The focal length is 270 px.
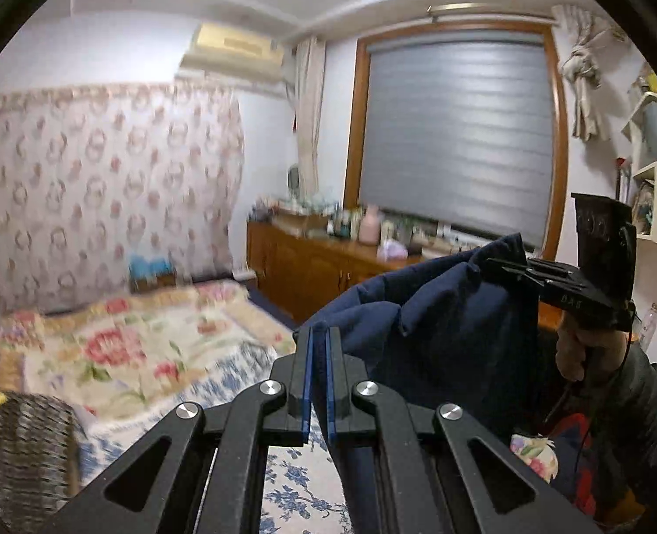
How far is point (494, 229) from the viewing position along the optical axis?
1.332 m

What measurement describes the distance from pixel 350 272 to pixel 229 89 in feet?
5.520

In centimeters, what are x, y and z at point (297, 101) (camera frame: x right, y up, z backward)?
(-25.0, 137.7, -194.7)

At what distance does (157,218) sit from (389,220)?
63.95 inches

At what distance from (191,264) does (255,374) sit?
1.475 meters

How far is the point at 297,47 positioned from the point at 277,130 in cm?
85.3

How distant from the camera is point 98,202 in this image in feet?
4.157

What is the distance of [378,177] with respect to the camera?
5.988 ft

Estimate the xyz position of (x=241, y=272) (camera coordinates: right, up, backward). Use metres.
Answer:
(-0.740, -0.042, -2.219)

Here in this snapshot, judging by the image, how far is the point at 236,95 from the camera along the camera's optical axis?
1754 millimetres

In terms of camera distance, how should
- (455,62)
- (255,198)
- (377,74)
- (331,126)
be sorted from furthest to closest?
(255,198) > (331,126) > (377,74) > (455,62)

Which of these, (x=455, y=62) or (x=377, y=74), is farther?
(x=377, y=74)

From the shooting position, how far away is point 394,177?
173.9cm

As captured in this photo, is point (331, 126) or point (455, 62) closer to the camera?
point (455, 62)

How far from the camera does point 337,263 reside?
1564 mm

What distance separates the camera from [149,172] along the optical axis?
1.493m

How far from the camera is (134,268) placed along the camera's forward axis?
4.985ft

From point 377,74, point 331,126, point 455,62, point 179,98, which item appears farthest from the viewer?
point 331,126

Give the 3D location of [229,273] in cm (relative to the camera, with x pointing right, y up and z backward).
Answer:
(-81.6, -5.5, -212.0)

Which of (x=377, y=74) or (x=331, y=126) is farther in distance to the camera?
(x=331, y=126)

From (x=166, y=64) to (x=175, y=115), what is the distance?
1.453 ft

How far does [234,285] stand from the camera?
145.0 centimetres

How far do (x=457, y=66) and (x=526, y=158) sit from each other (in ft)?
2.431
